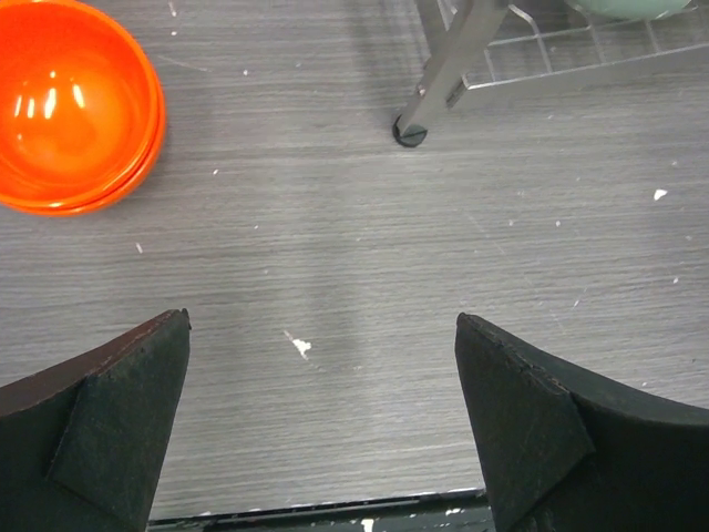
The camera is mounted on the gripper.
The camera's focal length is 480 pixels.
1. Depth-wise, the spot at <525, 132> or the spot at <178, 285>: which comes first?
the spot at <178, 285>
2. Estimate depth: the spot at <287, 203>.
about 12.4 inches
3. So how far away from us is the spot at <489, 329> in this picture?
about 5.0 inches
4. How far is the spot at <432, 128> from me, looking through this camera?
about 13.3 inches
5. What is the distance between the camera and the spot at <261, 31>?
about 12.9 inches
